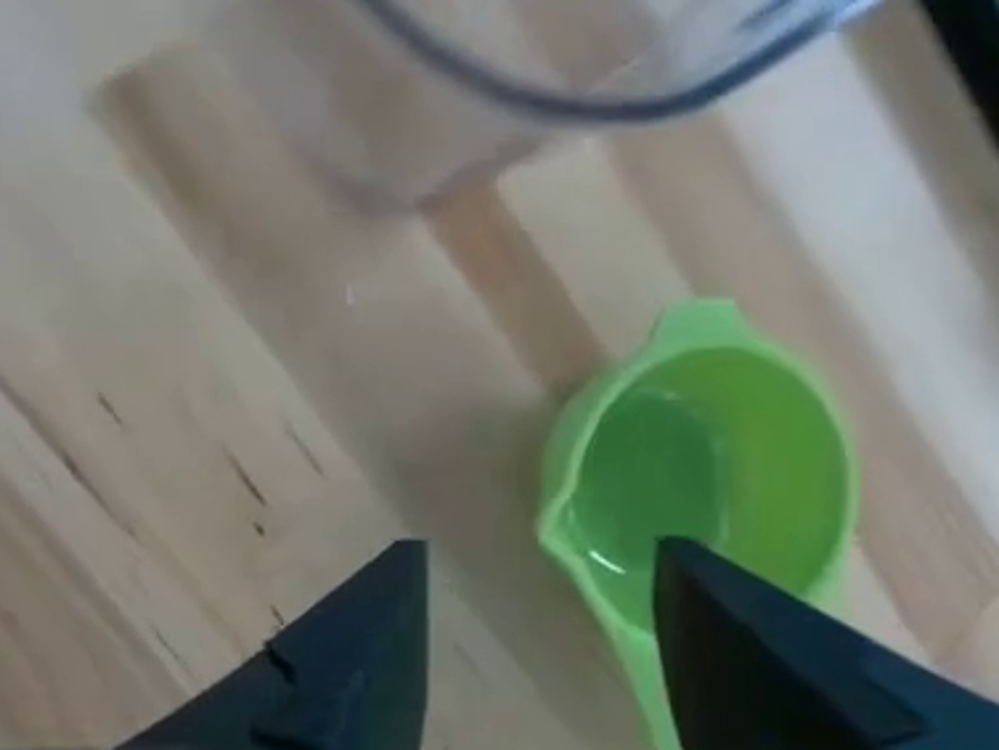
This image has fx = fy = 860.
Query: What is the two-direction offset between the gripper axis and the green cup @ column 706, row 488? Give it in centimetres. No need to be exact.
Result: 5 cm to the right, 3 cm down
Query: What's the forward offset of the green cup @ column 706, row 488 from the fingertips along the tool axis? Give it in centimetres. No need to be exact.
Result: approximately 9 cm
